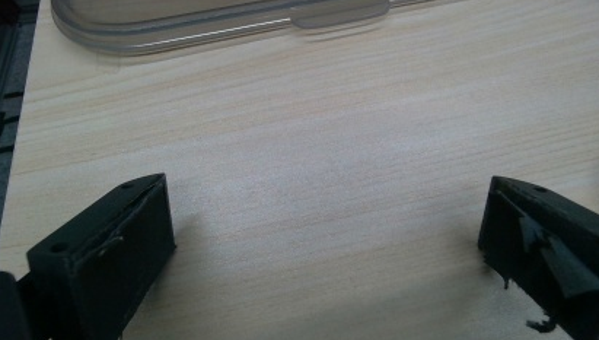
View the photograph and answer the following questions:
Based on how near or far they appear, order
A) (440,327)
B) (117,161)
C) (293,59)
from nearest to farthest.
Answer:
(440,327) < (117,161) < (293,59)

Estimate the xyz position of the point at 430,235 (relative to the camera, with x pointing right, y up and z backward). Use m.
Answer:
(0.043, -0.022, -0.104)

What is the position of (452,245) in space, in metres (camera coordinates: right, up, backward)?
(0.050, -0.025, -0.103)

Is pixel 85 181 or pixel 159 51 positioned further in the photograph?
pixel 159 51

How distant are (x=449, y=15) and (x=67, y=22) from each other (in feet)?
0.565

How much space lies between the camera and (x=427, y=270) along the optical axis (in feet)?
0.326

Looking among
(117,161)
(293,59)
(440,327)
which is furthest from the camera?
(293,59)

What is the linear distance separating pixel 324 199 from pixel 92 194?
82 mm

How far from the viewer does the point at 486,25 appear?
0.475 feet

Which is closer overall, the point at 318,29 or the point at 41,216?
the point at 41,216

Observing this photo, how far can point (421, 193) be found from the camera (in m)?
0.111

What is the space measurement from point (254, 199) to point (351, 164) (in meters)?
0.037

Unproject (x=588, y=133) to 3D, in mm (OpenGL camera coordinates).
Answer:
(109, 14, -119)

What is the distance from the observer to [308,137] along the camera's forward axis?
121 millimetres

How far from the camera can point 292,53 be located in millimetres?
138

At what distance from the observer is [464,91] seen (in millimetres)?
130

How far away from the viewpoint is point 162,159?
0.116 meters

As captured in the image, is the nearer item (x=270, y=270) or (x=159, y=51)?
(x=270, y=270)

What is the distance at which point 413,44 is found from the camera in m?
0.142

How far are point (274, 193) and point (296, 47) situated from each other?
0.069 m

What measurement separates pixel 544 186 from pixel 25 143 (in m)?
0.192

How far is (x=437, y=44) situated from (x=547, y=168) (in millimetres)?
68

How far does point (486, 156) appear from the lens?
117mm
